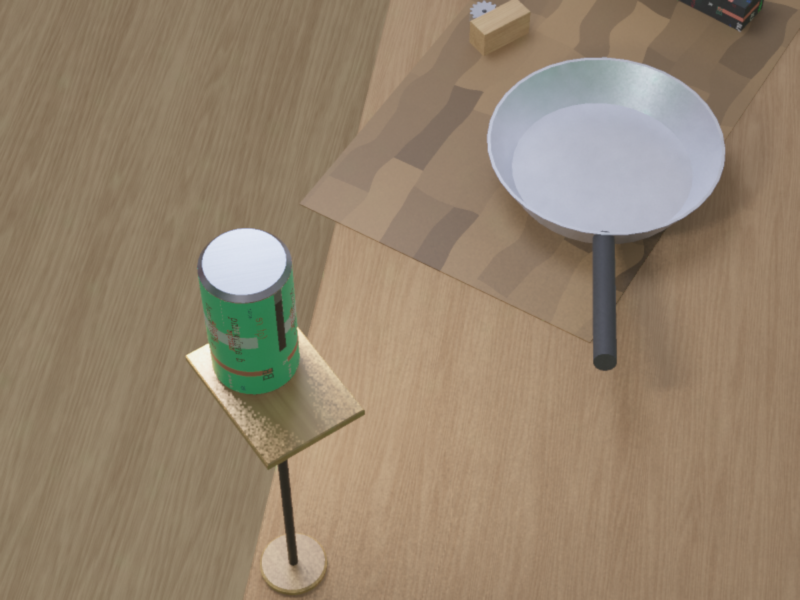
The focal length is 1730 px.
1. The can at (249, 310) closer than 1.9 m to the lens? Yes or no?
yes
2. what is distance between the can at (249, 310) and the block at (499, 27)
approx. 0.77 m
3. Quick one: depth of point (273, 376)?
approx. 1.27 m
